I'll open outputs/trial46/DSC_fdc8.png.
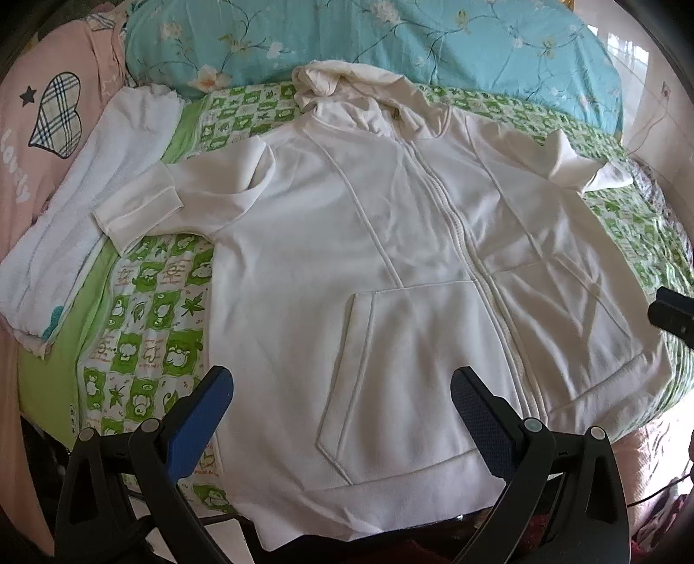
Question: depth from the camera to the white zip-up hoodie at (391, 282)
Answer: I'd say 24.8 cm.

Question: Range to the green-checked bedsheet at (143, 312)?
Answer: The camera is 24.2 cm from the green-checked bedsheet at (143, 312).

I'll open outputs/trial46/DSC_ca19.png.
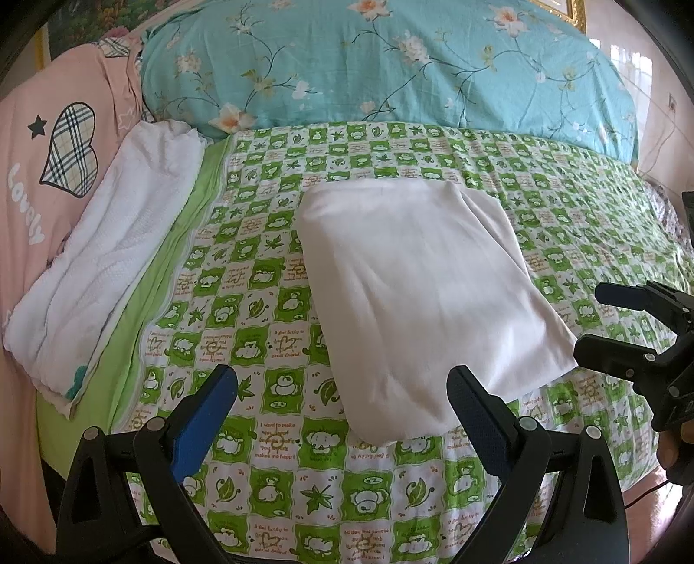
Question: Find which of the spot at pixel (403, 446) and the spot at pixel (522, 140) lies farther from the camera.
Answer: The spot at pixel (522, 140), I'd say.

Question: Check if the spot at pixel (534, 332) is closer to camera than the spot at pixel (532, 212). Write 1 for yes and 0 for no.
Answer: 1

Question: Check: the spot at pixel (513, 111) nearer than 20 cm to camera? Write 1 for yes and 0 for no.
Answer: 0

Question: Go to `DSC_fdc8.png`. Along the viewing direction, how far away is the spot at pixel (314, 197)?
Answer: I'd estimate 31.0 cm.

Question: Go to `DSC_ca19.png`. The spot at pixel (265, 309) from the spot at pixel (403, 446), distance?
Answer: The distance is about 20.3 cm.

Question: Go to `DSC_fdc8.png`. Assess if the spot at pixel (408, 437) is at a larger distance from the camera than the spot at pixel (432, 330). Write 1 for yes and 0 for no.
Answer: 0

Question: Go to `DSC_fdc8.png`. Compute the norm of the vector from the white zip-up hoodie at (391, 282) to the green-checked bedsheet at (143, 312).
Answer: 27.0 cm or so.

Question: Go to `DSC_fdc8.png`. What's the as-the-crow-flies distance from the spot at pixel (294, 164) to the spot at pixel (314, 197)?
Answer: 8.3 cm or so.

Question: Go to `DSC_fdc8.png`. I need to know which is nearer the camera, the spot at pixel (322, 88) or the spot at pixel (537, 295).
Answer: The spot at pixel (537, 295).

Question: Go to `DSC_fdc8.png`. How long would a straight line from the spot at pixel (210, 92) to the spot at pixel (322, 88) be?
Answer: It comes to 29.5 cm.

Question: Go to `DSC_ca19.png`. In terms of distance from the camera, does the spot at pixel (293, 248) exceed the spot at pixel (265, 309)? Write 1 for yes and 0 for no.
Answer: 1

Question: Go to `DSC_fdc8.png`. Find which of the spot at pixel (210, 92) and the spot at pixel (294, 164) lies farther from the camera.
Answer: The spot at pixel (210, 92) lies farther out.

